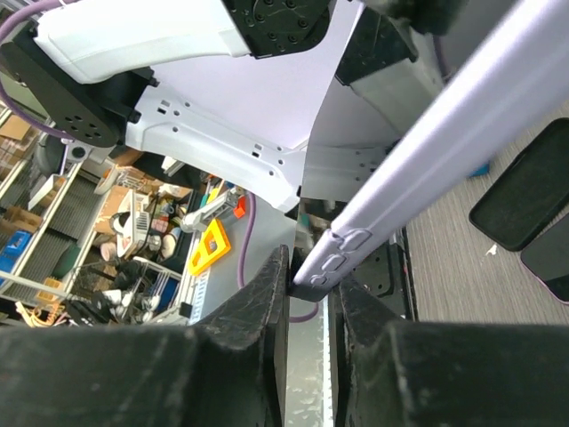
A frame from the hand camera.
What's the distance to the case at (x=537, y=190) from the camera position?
0.380 meters.
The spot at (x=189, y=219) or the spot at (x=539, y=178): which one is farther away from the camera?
The spot at (x=189, y=219).
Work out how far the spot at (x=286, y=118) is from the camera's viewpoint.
0.774 meters.
